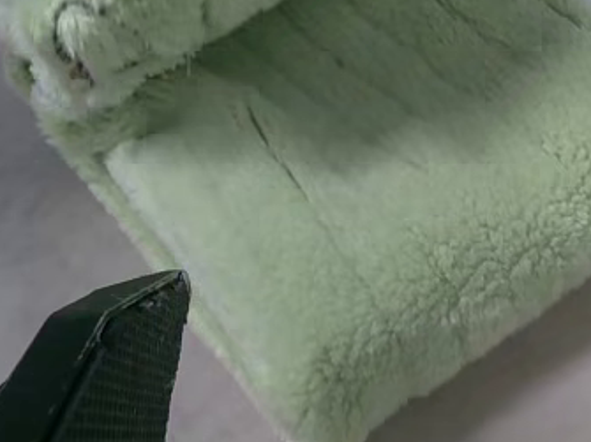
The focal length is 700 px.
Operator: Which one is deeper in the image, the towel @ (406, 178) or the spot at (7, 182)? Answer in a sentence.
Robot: The spot at (7, 182) is the more distant one.
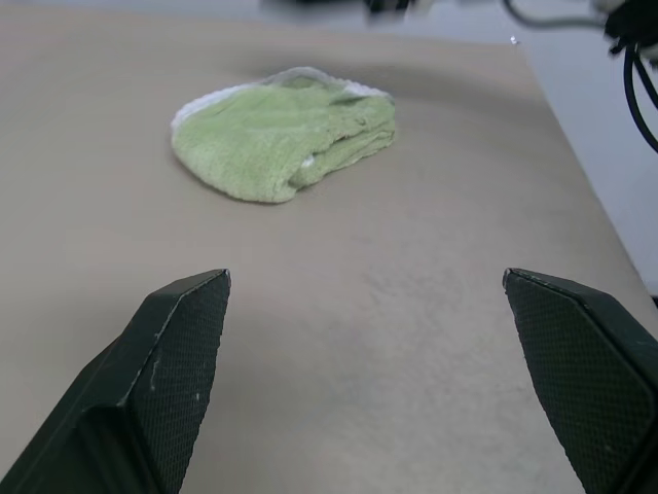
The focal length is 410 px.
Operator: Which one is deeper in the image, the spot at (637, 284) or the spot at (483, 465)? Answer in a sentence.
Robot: The spot at (637, 284) is the more distant one.
